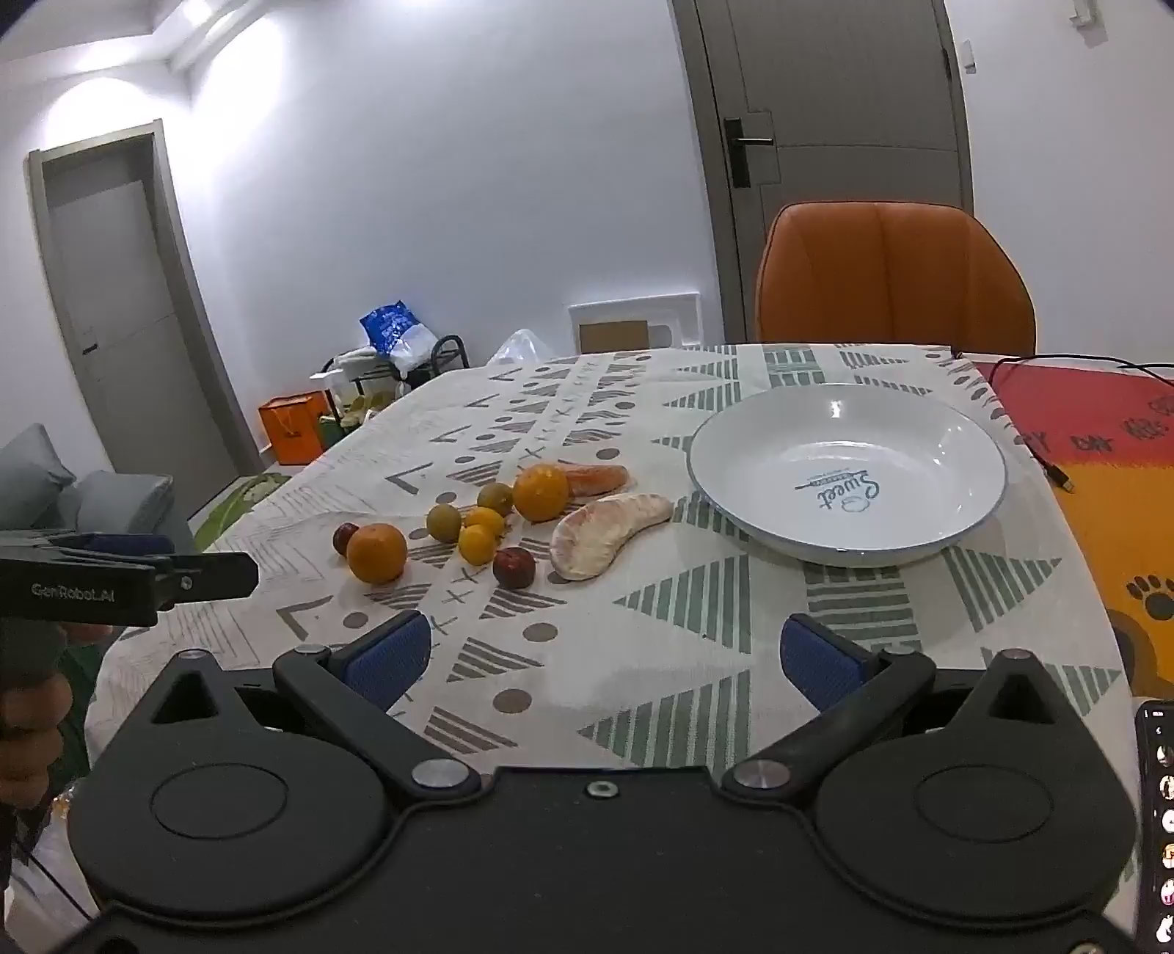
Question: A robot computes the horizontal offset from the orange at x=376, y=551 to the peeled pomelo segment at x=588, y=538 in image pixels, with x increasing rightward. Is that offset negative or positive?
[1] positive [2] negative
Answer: [1]

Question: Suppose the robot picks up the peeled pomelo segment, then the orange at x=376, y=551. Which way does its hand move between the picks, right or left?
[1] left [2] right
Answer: [1]

